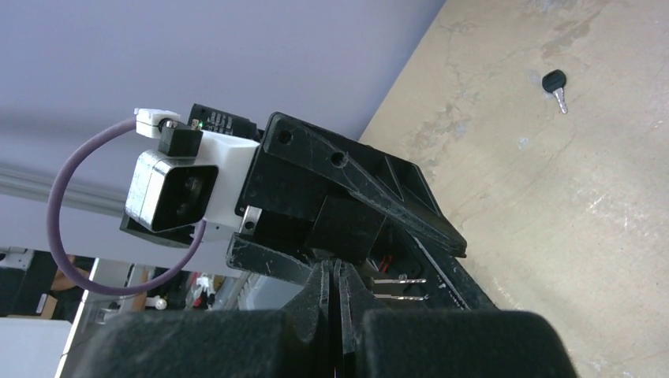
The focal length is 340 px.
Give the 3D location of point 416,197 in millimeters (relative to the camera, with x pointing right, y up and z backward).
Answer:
(47, -2, -215)

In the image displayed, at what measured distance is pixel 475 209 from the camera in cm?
48.7

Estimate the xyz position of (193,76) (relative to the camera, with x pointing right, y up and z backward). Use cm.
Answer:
(-26.5, 21.1, -61.3)

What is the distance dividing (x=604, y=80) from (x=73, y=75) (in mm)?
764

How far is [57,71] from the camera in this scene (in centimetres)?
54.4

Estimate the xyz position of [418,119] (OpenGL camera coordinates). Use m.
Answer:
(0.143, 0.138, -0.632)

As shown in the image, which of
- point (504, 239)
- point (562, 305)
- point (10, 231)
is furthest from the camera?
point (10, 231)

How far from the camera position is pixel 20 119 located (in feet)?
1.851

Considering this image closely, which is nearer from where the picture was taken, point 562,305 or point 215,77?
point 562,305

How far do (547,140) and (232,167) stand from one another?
0.397 meters

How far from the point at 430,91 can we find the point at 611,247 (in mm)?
388

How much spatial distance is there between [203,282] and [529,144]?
4.595 ft

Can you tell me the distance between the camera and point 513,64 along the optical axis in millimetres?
498

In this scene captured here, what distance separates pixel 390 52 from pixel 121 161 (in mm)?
577

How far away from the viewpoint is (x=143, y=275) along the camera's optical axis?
105.9 centimetres

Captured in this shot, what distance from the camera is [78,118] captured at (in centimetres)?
59.1

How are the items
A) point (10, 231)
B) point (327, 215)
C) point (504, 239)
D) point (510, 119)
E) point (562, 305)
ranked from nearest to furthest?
point (327, 215) < point (562, 305) < point (504, 239) < point (510, 119) < point (10, 231)

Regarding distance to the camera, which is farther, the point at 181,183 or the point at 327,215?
the point at 327,215

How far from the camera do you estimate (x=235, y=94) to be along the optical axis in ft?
2.153

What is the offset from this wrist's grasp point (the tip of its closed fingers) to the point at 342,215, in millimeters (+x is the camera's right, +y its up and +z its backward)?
(3, 12, -79)

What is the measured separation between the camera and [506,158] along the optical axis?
46.8 cm

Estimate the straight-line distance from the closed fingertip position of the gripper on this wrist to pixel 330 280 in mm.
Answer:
43

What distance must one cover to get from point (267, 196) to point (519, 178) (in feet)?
1.199

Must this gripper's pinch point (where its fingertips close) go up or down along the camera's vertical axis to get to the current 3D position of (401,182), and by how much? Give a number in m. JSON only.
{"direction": "up", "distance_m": 0.034}

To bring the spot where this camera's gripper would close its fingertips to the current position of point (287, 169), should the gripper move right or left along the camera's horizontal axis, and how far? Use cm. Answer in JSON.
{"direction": "left", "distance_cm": 3.1}

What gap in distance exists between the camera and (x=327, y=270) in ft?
0.377

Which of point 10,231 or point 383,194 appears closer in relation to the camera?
point 383,194
